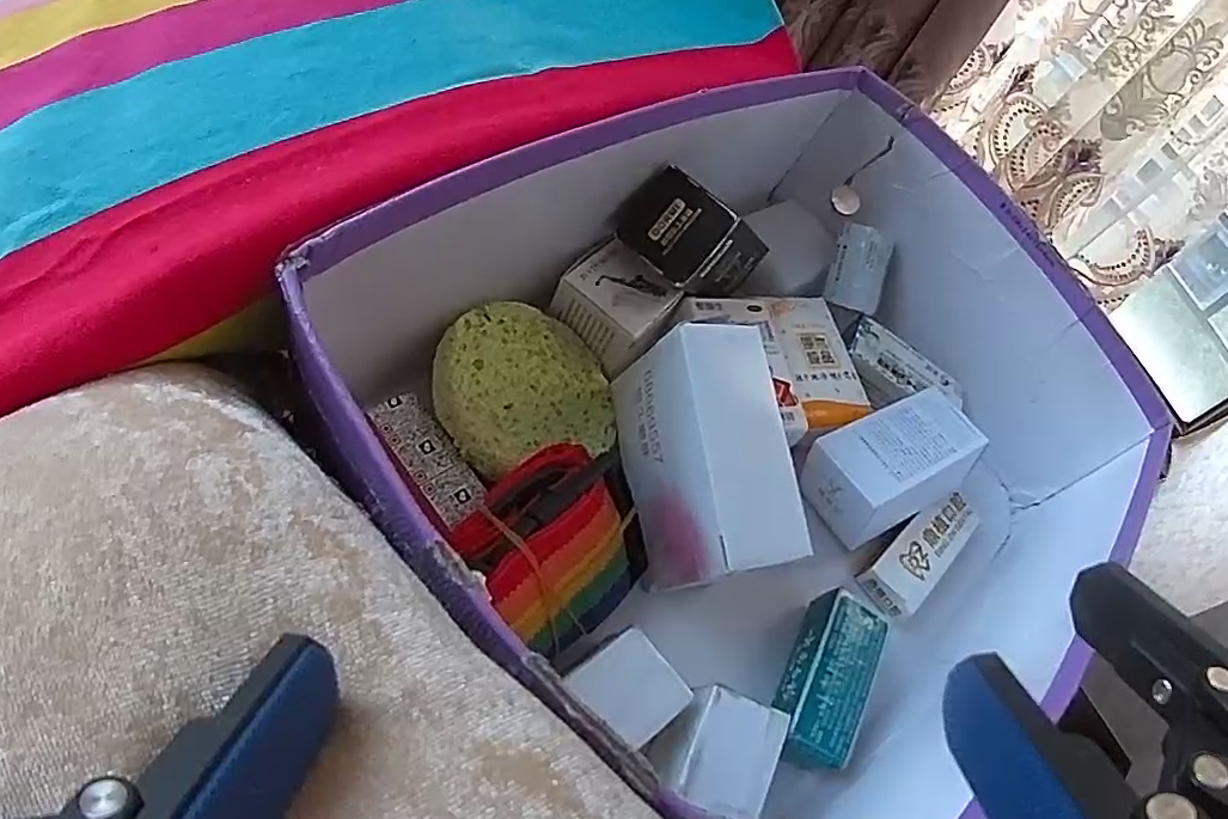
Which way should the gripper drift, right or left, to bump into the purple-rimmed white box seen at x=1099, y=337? right
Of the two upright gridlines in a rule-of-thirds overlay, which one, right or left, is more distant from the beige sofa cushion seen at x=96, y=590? right
